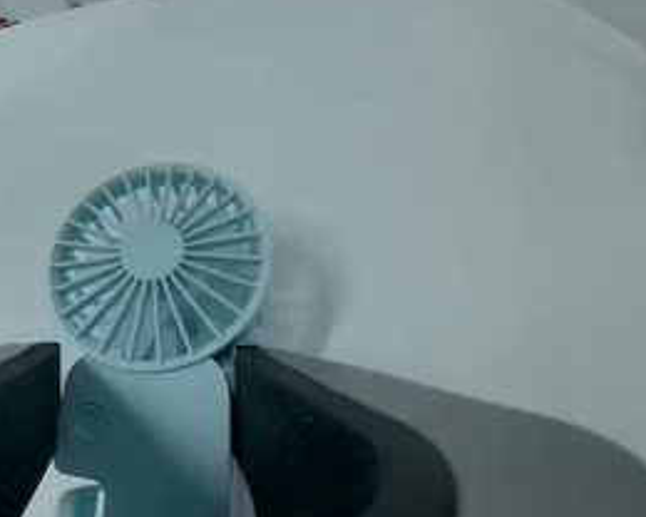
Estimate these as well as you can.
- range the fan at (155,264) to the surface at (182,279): 0.008 m.
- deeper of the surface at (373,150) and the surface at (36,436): The surface at (373,150).
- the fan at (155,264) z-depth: 0.091 m.
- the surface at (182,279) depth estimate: 0.093 m.
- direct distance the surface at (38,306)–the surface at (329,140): 0.169 m.
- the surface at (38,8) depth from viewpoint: 1.040 m.
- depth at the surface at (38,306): 0.130 m.
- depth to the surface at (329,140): 0.208 m.
